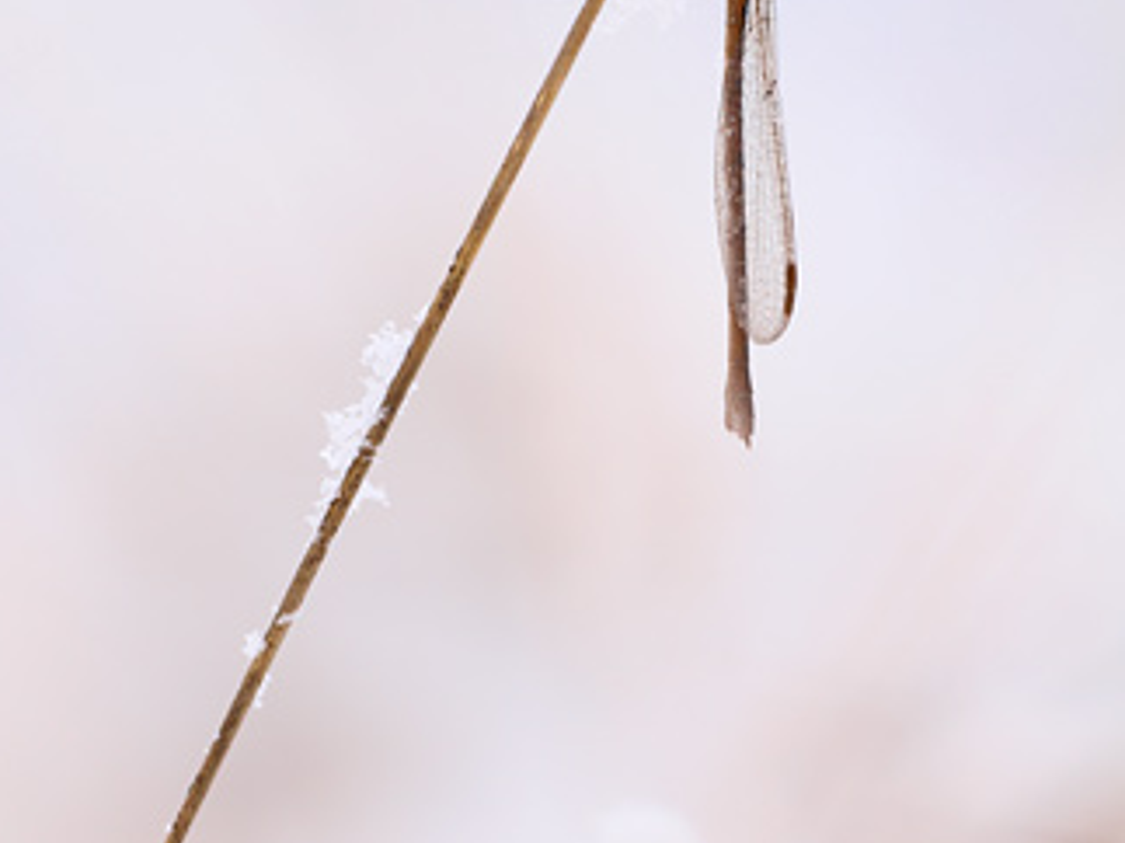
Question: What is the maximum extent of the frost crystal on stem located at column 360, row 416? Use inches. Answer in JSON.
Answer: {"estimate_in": 0.5}

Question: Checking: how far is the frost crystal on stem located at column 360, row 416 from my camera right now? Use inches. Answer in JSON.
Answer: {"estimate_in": 5.6}

